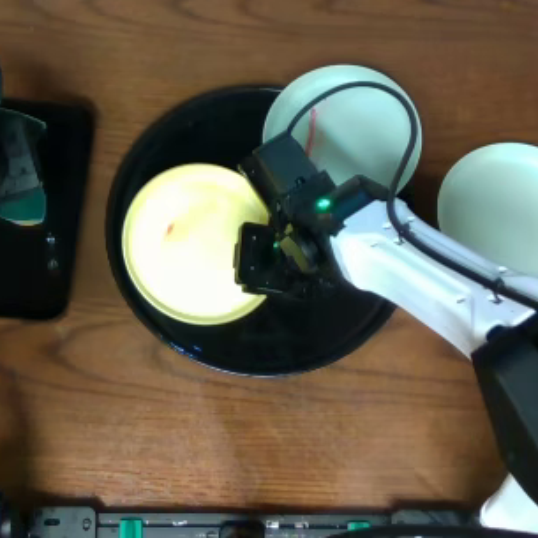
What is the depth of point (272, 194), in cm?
72.6
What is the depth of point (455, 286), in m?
0.52
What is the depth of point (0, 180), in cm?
70.3
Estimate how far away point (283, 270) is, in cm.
77.4
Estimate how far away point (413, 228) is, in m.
0.59
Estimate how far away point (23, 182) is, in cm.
70.8
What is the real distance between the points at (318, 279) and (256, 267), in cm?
6.7
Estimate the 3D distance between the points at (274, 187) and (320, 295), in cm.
15.3
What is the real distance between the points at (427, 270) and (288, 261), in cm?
22.4
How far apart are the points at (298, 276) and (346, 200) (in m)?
0.14
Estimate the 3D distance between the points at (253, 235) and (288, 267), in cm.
6.7
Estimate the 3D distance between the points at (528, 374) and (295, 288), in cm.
37.0
